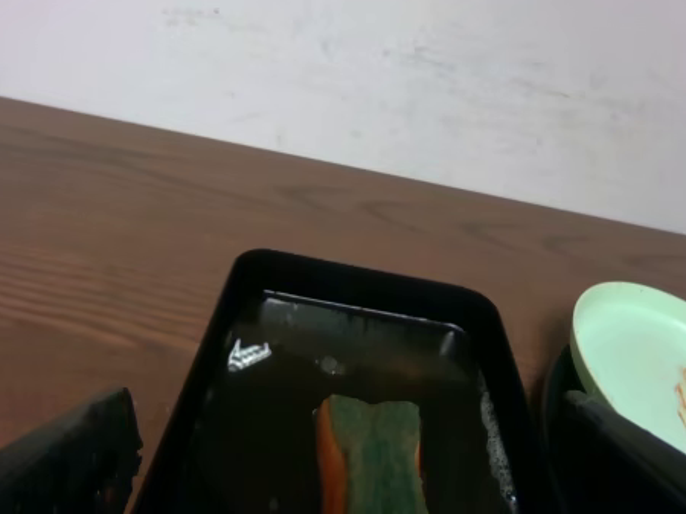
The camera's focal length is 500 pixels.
- gripper advance to level with the pale mint plate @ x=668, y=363 (centimeters): 22
- required lateral move for the pale mint plate: right
